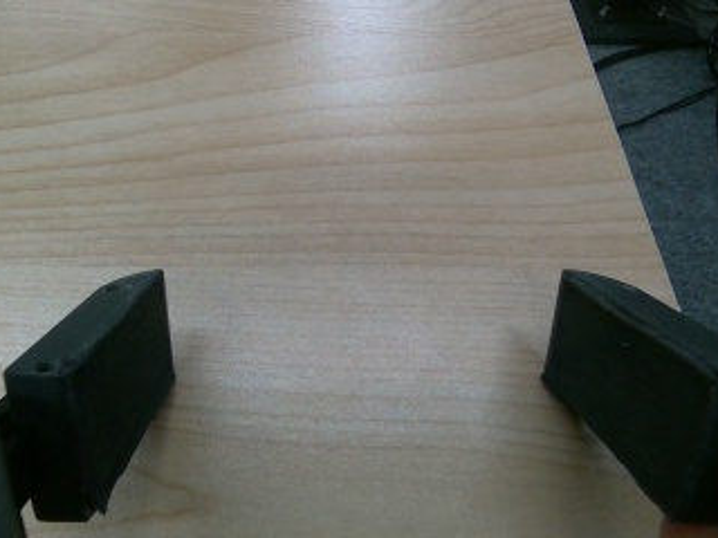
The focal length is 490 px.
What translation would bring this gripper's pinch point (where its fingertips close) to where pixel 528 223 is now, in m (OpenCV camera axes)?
(0.042, -0.018, 0.011)

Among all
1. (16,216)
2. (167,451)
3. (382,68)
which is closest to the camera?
(167,451)

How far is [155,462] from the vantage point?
9.2 centimetres

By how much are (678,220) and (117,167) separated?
121.5 cm

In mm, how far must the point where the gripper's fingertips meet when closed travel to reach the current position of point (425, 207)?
30

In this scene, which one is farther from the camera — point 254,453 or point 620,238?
point 620,238

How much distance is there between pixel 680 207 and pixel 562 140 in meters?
1.158

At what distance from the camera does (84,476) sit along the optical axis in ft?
0.194

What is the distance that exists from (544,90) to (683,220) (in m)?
1.131

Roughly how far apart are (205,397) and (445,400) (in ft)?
0.162

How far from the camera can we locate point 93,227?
4.54 inches

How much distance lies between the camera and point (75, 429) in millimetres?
58

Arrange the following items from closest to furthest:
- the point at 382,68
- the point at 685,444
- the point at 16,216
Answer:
the point at 685,444, the point at 16,216, the point at 382,68

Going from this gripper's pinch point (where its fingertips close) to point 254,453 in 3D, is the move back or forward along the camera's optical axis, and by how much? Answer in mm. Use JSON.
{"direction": "back", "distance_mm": 19}

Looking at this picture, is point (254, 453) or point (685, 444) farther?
point (254, 453)

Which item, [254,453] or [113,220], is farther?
[113,220]

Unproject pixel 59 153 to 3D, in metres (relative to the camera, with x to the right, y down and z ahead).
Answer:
(-0.081, -0.031, 0.125)

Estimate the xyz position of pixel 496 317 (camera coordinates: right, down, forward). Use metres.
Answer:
(0.030, 0.011, 0.112)

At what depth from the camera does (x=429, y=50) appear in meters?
0.153

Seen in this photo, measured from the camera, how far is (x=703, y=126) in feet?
3.965

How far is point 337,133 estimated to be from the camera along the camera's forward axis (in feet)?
0.441

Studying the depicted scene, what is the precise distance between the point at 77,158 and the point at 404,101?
0.092 metres

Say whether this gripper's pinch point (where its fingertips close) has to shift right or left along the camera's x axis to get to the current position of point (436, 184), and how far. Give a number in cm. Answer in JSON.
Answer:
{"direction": "right", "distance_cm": 2.0}

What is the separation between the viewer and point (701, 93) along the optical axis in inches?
49.67

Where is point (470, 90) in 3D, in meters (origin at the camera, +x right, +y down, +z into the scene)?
(0.032, -0.052, 0.145)

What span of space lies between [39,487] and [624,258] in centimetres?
12.5

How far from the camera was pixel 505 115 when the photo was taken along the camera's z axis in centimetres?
14.2
